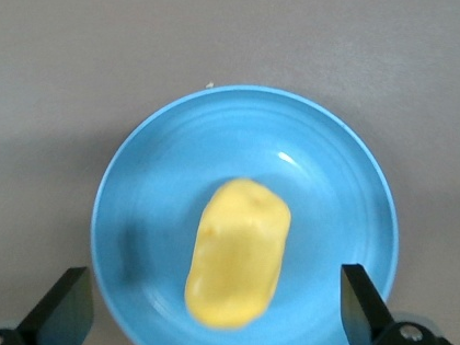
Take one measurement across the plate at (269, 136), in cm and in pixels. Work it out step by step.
True size ≈ 19.7 cm
Edge pixels: (91, 234), (397, 234)
Size in the image = 397 - 91 = 306 px
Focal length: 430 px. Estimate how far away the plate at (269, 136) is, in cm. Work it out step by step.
Depth = focal length × true size / size in the image = 430 × 19.7 / 306 = 27.7 cm
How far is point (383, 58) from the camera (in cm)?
29.0
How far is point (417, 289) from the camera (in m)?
0.291
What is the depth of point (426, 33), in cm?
28.8
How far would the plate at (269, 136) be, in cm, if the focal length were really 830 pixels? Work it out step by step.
Depth = focal length × true size / size in the image = 830 × 19.7 / 306 = 53.4 cm
